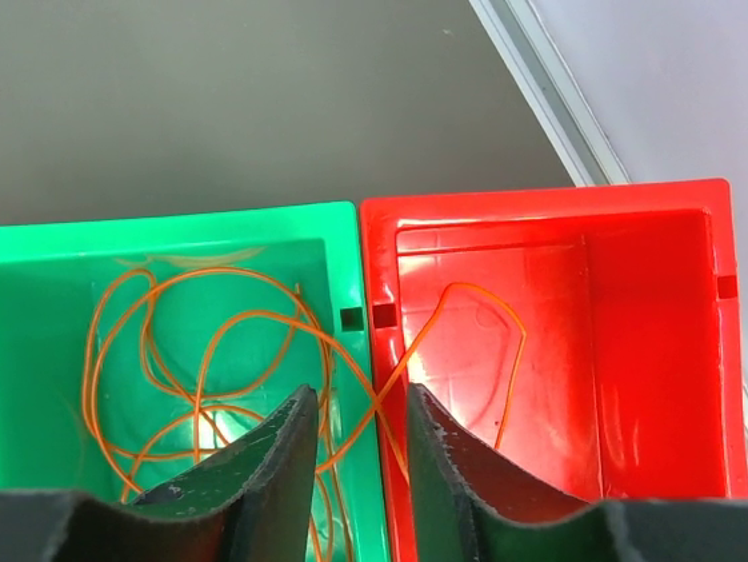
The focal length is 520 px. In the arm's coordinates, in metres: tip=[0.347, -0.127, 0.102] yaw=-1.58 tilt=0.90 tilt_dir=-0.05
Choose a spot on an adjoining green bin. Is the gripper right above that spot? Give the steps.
Adjoining green bin: pixel (26, 286)
Going straight down, the gripper lands at: (360, 393)
Offset right in the picture ≈ -0.110 m
Offset up in the picture ≈ 0.032 m
Picture right, in the arm's axes = (cos(yaw), sin(yaw)) = (cos(-1.58), sin(-1.58)) = (-0.009, -1.000)
Picture up, in the arm's axes = (-sin(yaw), cos(yaw)) = (1.000, -0.009)
Move = offset right × picture right + offset up × picture up = -0.110 × (-0.009, -1.000) + 0.032 × (1.000, -0.009) = (0.033, 0.110) m
Goal = tip + move = (0.347, -0.127) + (0.033, 0.110) = (0.380, -0.017) m
Length of the move = √(0.033² + 0.110²) = 0.115 m
Lined up (within 0.02 m)? 0.115 ≥ 0.02, so no
